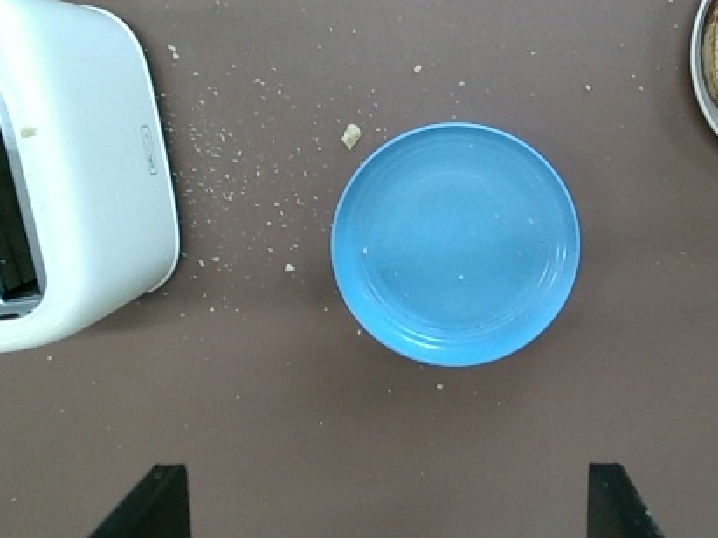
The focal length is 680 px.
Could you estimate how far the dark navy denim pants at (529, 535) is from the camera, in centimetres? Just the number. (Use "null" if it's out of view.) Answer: null
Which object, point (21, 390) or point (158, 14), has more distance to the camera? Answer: point (21, 390)
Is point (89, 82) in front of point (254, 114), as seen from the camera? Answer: Yes.
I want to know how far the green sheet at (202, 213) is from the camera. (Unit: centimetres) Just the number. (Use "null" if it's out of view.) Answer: null
